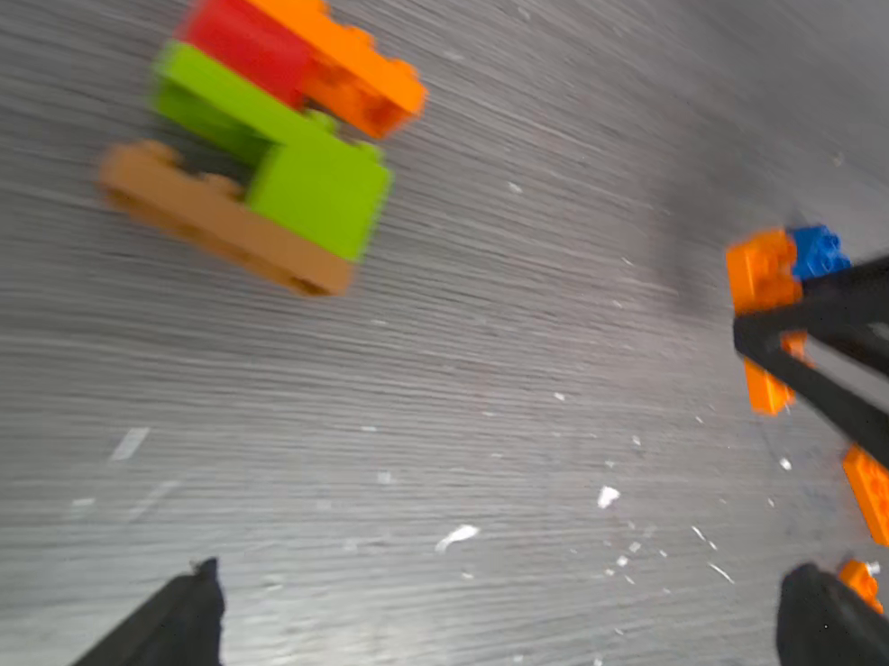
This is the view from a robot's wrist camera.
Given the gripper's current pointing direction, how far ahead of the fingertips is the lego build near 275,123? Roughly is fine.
4 in

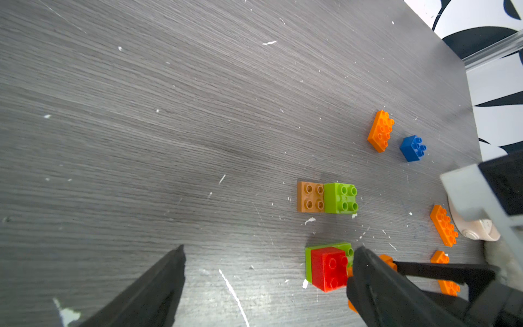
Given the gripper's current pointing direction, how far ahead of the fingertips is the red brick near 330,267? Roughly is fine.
2 in

